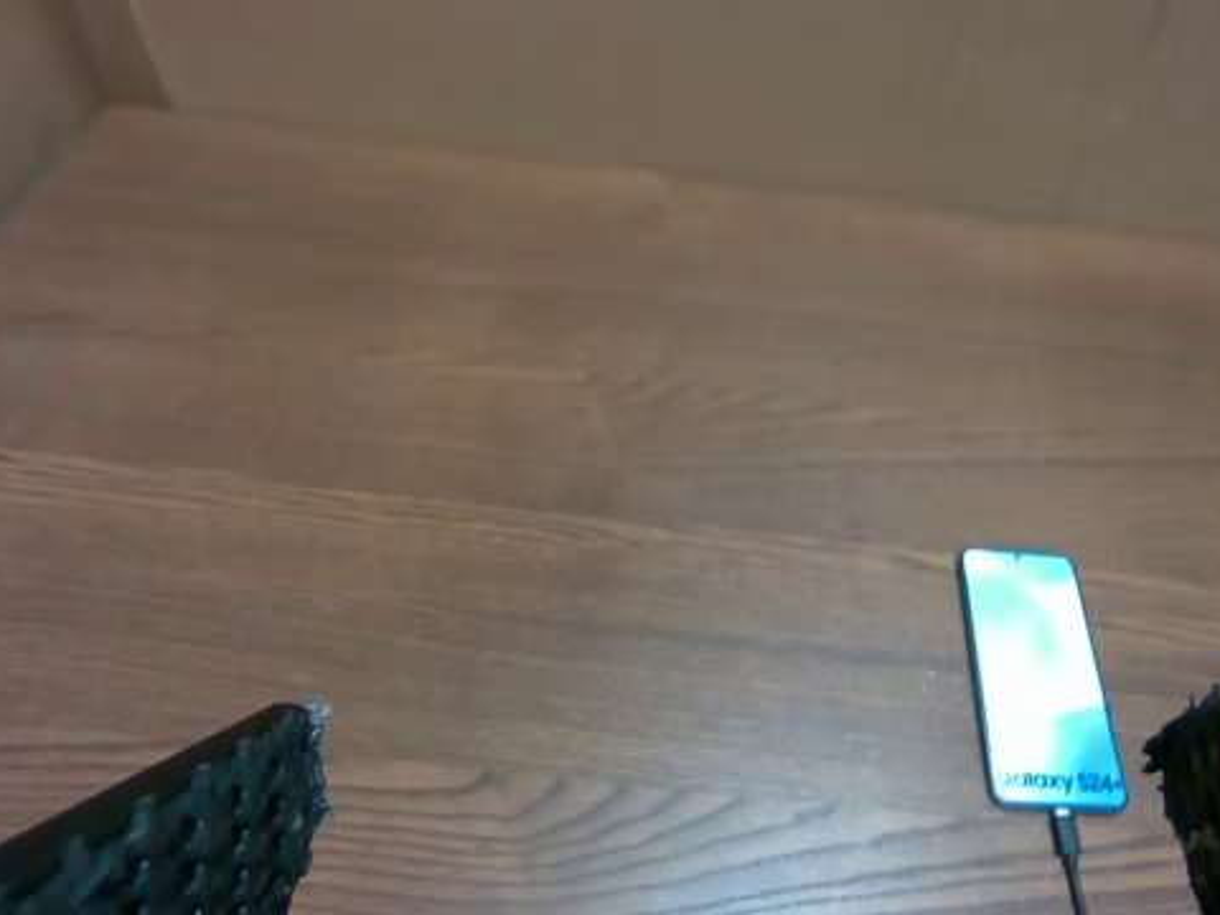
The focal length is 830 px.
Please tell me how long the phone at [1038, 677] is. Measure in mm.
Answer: Around 157mm, longest side.
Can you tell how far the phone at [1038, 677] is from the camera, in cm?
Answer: Close to 49cm.
